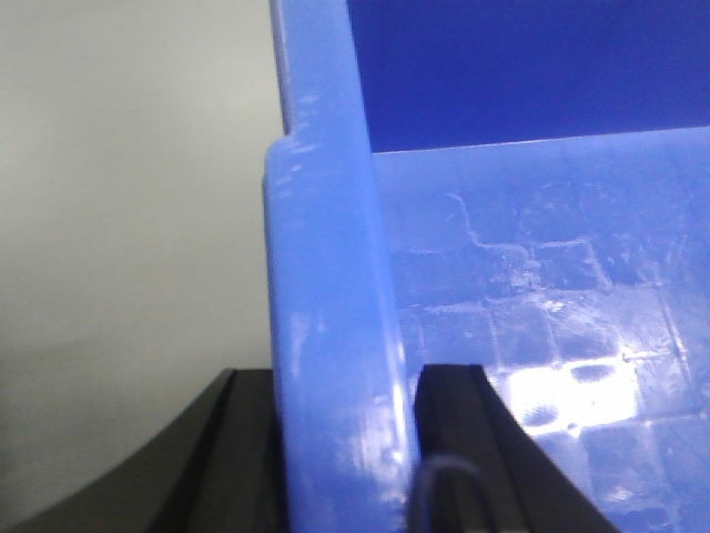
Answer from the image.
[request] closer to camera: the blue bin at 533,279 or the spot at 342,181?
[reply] the spot at 342,181
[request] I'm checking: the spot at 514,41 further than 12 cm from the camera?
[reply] yep
